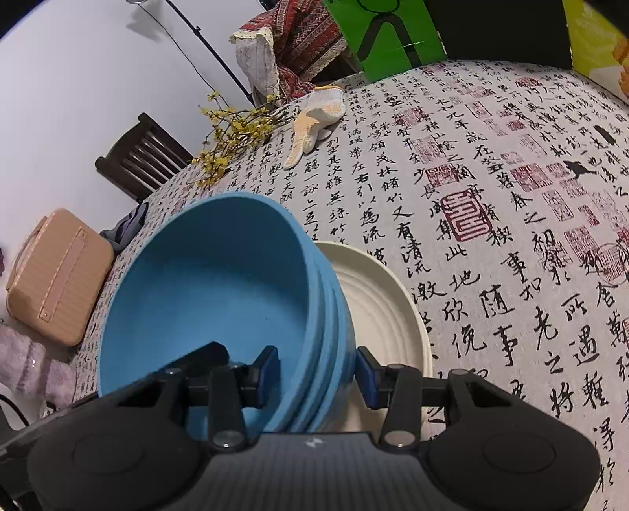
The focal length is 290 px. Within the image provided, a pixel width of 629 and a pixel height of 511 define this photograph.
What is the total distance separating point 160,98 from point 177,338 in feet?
5.239

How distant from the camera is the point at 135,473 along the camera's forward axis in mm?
39

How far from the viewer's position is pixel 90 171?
0.775 metres

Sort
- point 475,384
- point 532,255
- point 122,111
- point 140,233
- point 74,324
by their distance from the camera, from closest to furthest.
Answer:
1. point 475,384
2. point 532,255
3. point 74,324
4. point 140,233
5. point 122,111

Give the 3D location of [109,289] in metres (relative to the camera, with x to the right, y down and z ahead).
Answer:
(-0.513, 0.014, 0.599)

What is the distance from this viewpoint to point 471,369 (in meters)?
0.170

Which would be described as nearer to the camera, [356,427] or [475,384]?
[475,384]

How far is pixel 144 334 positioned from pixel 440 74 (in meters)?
0.570

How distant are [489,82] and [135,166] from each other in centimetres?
118.2

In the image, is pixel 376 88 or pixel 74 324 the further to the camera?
pixel 74 324

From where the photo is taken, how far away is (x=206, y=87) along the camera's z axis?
155.0 centimetres

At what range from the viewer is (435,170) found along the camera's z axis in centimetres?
27.7

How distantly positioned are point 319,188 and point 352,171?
0.047 meters

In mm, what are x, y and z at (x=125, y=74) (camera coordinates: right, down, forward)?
(-943, -1045, 937)

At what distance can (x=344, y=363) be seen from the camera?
11.0cm

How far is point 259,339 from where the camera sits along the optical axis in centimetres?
17.6

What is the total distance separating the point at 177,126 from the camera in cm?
125.6

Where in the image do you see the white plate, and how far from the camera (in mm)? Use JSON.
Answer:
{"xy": [385, 299], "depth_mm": 200}
